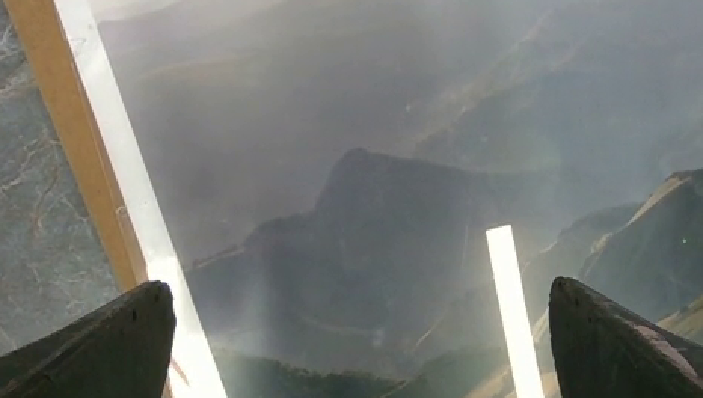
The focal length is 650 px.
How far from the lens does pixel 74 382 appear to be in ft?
0.321

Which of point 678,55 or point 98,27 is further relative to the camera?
point 678,55

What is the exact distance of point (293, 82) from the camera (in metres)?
0.276

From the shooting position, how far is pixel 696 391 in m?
0.082

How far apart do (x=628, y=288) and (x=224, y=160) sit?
18.8 centimetres

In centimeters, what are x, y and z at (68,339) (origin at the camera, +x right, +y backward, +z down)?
(-4.5, -10.4, 2.3)

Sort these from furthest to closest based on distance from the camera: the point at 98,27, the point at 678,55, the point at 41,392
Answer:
1. the point at 678,55
2. the point at 98,27
3. the point at 41,392

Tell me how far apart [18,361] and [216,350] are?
7.02 inches

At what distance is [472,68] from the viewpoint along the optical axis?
284mm

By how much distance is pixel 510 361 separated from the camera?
0.932 feet

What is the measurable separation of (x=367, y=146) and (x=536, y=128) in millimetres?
76

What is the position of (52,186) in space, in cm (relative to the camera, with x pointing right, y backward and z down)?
(-12.1, -26.6, -0.5)

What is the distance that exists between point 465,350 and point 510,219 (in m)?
0.061

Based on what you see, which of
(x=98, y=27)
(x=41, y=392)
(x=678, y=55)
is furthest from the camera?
(x=678, y=55)

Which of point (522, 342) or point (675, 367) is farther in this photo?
point (522, 342)

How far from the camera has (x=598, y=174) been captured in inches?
11.42

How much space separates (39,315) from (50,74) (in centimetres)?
9.7

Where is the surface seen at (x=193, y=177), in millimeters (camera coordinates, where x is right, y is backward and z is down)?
(-65, -272, -9)

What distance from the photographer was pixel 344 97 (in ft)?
0.914

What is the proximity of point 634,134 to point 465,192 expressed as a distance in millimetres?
83

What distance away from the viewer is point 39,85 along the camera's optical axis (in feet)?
0.869

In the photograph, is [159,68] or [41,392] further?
[159,68]

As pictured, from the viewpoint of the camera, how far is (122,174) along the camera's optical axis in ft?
0.881
